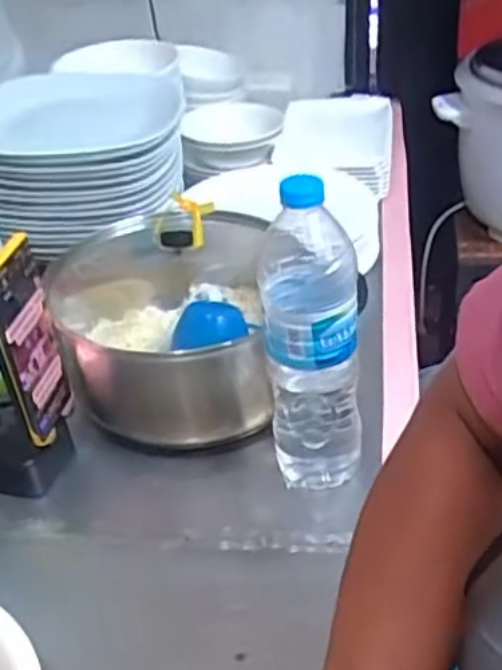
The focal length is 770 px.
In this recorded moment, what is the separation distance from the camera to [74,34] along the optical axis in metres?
1.455

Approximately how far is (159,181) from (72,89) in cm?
19.5

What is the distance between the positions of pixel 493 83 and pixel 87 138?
0.574 metres

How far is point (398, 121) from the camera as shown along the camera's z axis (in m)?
1.306

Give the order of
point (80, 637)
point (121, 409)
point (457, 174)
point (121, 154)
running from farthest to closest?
point (457, 174) > point (121, 154) > point (121, 409) > point (80, 637)

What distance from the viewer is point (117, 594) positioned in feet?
1.966

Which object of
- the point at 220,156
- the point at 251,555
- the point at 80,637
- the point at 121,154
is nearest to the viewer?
the point at 80,637

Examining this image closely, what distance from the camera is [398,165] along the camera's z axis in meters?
1.273

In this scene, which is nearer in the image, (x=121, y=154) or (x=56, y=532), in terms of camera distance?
(x=56, y=532)

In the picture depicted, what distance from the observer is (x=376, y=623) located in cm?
33.2

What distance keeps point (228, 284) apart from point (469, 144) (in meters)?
0.533

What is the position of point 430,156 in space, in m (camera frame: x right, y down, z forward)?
(0.286, -0.281, 1.249)

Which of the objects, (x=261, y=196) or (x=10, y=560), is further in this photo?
(x=261, y=196)

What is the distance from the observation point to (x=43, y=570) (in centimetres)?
61.9

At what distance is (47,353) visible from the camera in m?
0.679

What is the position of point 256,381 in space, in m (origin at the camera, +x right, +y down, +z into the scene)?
(0.005, 0.042, 0.693)

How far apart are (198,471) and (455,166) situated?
31.15 inches

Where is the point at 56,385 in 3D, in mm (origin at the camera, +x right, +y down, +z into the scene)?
(-169, 46, 696)

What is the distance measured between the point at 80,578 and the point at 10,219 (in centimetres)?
45.3

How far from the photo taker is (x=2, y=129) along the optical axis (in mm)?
985

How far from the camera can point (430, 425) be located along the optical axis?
0.396m

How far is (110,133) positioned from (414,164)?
0.475 meters

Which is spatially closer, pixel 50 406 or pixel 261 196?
pixel 50 406
